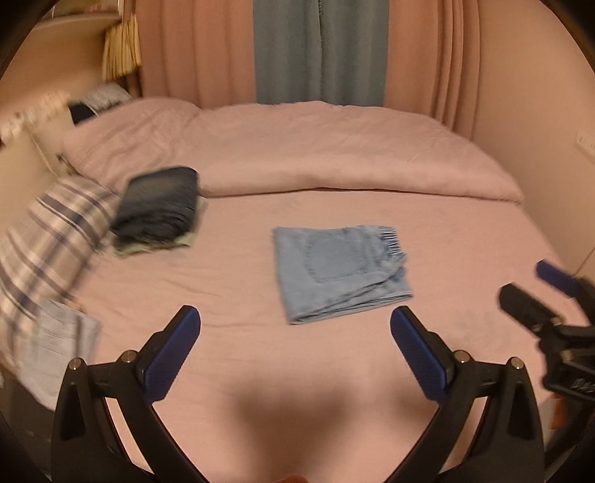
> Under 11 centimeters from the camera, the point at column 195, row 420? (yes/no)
No
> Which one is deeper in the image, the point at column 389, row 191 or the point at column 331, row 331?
The point at column 389, row 191
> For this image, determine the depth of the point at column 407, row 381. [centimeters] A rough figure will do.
26 centimeters
